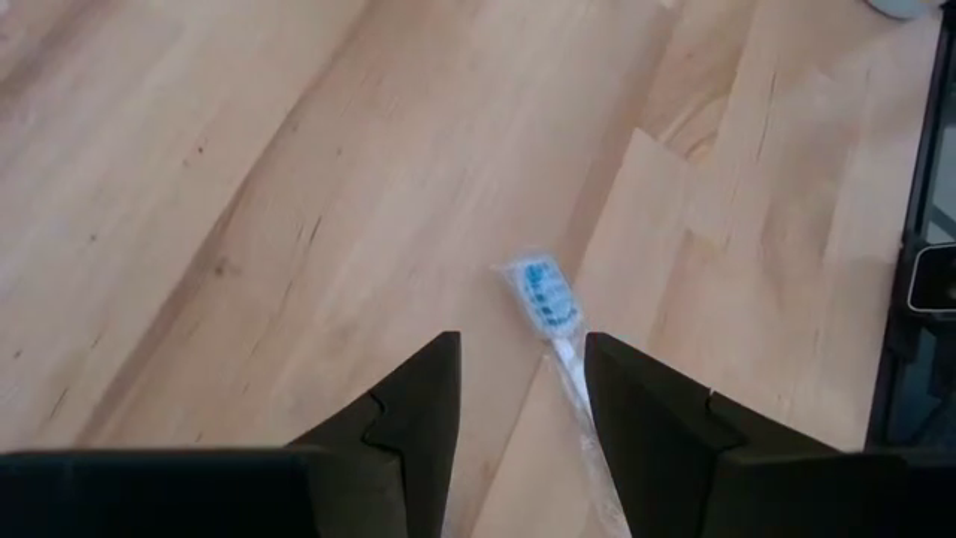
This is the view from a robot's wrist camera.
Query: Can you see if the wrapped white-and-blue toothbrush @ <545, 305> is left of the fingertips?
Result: No.
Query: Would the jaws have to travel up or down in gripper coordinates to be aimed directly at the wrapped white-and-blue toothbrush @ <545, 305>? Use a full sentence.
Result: To aim directly at the wrapped white-and-blue toothbrush @ <545, 305>, the end effector must shift, in its own frame, down.
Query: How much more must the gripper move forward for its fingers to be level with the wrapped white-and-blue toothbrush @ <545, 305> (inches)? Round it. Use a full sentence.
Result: The along-axis distance from the fingertips to the wrapped white-and-blue toothbrush @ <545, 305> works out to 3 inches.
